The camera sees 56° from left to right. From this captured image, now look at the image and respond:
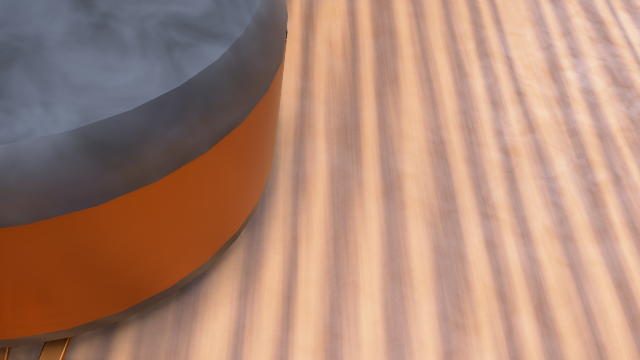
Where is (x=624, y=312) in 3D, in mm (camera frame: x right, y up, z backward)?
(283, -123, -554)

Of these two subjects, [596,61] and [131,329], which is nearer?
[131,329]

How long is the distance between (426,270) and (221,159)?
0.782 ft

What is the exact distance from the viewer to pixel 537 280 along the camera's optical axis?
0.565 m

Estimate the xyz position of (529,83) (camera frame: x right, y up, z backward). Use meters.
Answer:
(0.268, 0.123, -0.763)

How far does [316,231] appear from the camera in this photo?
1.865 feet

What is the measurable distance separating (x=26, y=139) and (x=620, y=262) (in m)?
0.540

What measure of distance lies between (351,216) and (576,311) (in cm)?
22.5

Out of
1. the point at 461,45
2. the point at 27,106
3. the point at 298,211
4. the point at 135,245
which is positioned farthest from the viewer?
the point at 461,45

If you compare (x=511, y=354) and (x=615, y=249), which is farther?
(x=615, y=249)

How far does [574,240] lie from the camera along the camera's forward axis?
60.3cm

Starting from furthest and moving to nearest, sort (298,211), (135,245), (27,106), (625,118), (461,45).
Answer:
(461,45), (625,118), (298,211), (135,245), (27,106)

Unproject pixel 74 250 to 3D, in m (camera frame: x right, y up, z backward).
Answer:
(-0.155, -0.045, -0.377)

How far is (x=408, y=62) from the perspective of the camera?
29.86 inches

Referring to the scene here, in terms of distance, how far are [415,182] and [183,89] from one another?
0.322m

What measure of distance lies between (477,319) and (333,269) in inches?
5.31

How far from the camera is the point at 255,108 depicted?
43.1 centimetres

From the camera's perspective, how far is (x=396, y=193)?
0.613 m

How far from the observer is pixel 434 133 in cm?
67.9

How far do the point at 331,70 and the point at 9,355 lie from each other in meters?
0.457

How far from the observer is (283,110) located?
2.202 ft

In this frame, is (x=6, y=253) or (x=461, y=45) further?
(x=461, y=45)

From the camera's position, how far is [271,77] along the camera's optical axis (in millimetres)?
446
